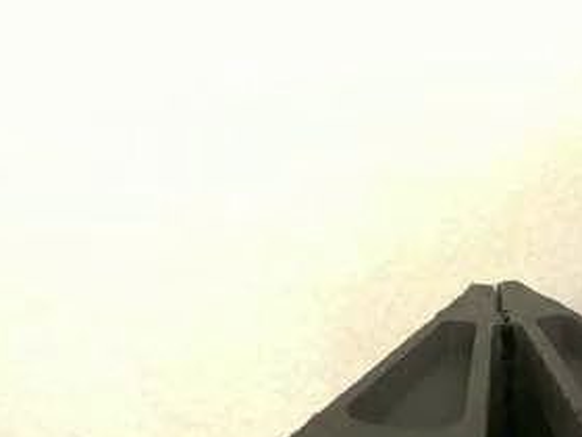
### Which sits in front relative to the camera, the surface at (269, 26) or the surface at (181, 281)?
the surface at (181, 281)

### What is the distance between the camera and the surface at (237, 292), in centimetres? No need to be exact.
approx. 36 cm

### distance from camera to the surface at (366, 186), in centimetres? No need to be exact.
approx. 38 cm

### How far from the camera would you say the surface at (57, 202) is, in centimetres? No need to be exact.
approx. 39 cm

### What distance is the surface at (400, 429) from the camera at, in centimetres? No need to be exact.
approx. 9 cm

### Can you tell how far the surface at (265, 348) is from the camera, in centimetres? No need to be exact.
approx. 35 cm

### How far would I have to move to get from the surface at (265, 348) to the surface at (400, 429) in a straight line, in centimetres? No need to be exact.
approx. 26 cm

